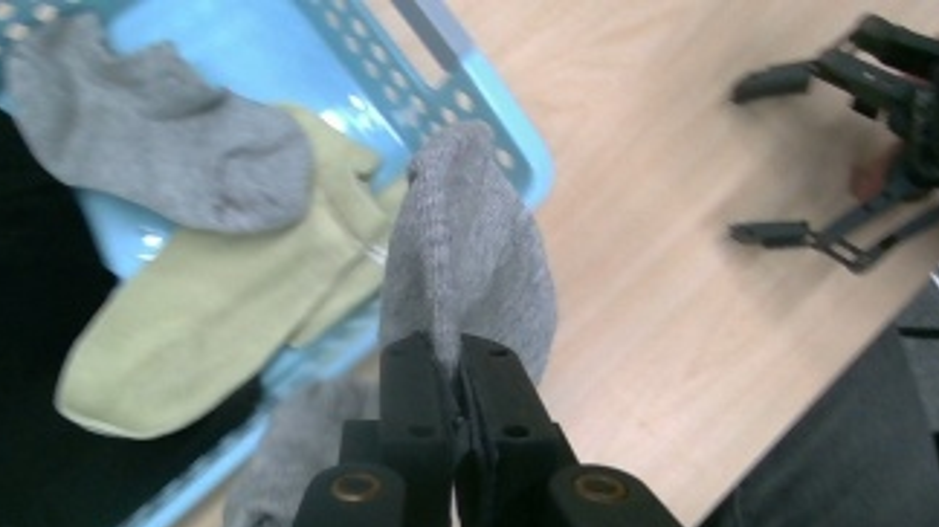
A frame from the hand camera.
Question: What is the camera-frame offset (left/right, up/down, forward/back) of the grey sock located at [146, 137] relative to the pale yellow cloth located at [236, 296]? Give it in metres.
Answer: 0.038 to the left, 0.072 up, 0.016 back

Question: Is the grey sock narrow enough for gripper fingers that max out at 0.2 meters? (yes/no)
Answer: yes

